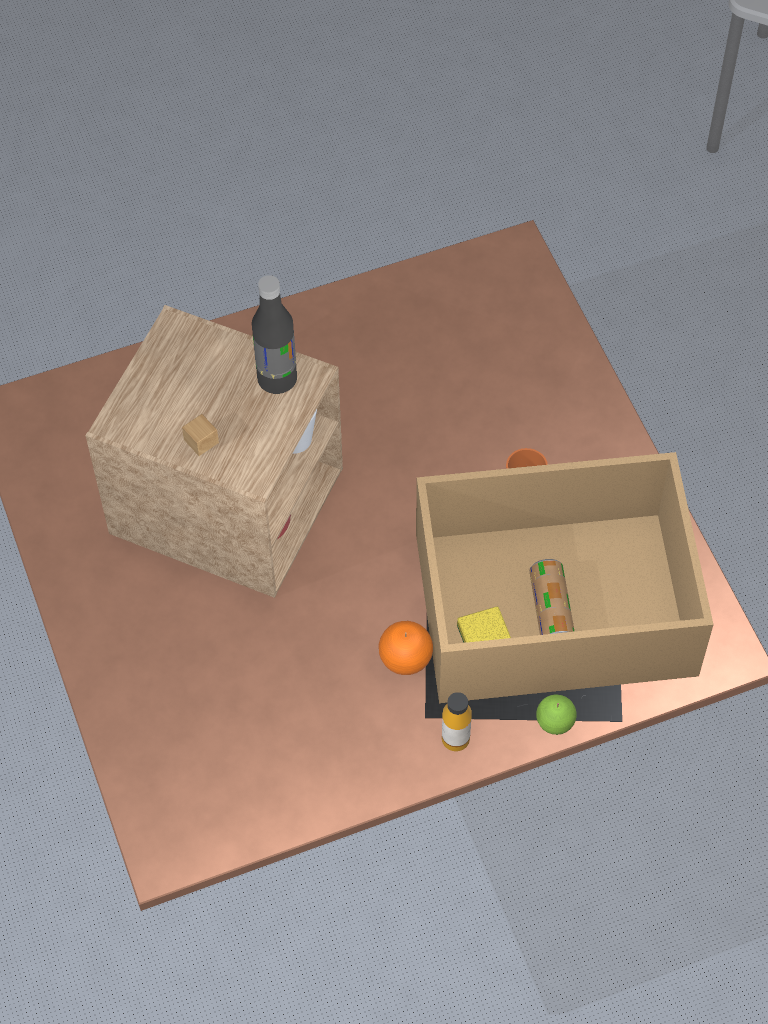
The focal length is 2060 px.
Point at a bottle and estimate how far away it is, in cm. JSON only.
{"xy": [456, 722], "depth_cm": 300.8}
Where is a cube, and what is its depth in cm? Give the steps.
Pixel: (200, 434)
Opposite edges: (191, 421), (209, 448)
Apparent size = √((209 - 191)² + (448 - 421)²) = 32 px
Physical size ≈ 4.8 cm
Distance = focal length × physical size / apparent size = 2060 × 4.8 / 32 = 309.0 cm
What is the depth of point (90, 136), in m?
4.71
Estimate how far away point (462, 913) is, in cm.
375.6
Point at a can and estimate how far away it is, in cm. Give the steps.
Pixel: (551, 597)
Opposite edges: (534, 599), (567, 594)
Apparent size = √((567 - 534)² + (599 - 594)²) = 33 px
Physical size ≈ 5.2 cm
Distance = focal length × physical size / apparent size = 2060 × 5.2 / 33 = 324.6 cm
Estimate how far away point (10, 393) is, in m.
3.43
